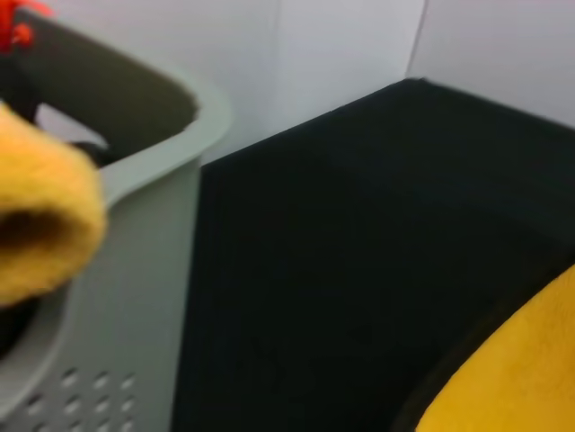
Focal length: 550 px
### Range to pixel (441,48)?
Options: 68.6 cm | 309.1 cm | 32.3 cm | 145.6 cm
68.6 cm

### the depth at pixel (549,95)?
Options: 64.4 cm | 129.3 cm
64.4 cm

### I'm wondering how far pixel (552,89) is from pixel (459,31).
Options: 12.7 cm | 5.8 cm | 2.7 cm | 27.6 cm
12.7 cm

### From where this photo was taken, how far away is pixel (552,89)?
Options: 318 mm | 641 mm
641 mm

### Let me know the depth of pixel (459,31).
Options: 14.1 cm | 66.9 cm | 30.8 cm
66.9 cm

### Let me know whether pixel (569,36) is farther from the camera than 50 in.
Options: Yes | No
No

